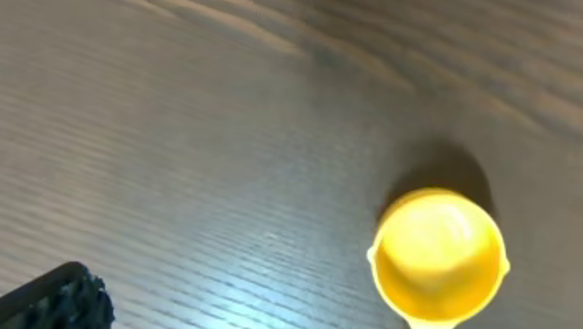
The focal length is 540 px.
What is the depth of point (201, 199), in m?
0.28
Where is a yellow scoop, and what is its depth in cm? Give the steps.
Location: (436, 254)
Endpoints: (388, 304), (501, 278)
Span in the image = sqrt((501 - 388)^2 + (304 - 278)^2) = 116 px
Actual span ≈ 5.7 cm
Depth = focal length * actual span / span in the image = 540 * 5.7 / 116 = 26.5 cm
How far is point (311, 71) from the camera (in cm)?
29.2
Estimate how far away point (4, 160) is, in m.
0.28
